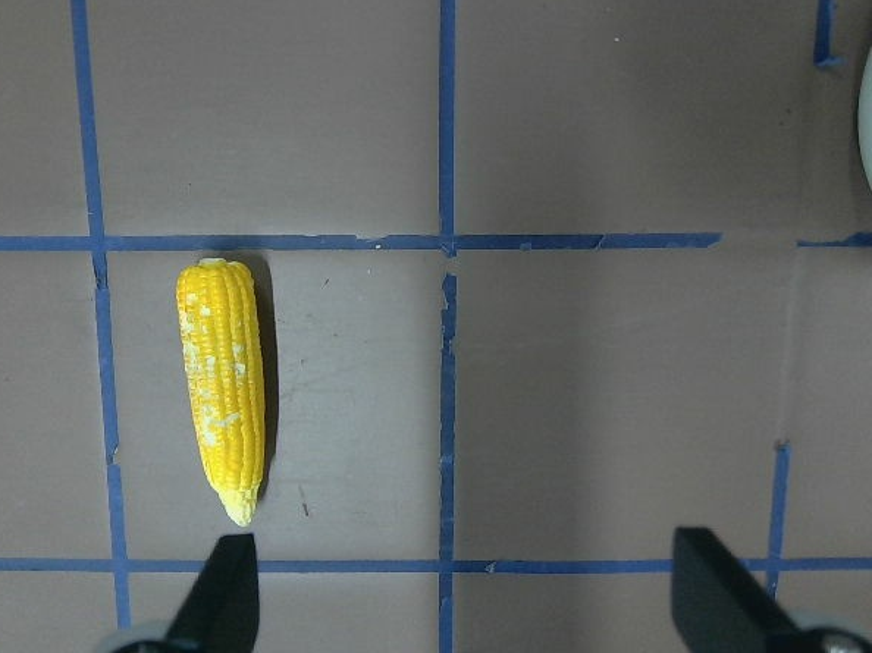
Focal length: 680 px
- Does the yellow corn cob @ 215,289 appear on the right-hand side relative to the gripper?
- No
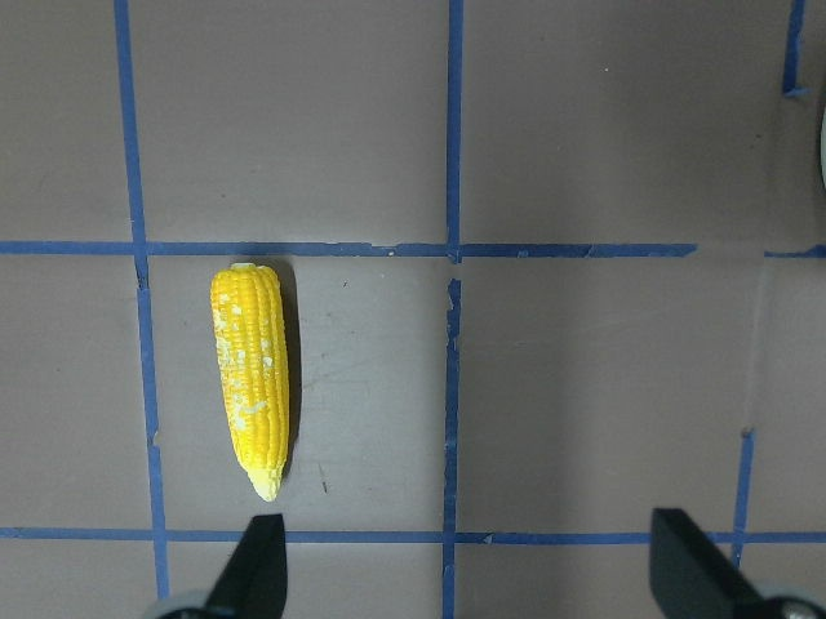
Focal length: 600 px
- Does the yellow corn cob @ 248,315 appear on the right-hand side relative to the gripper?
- No
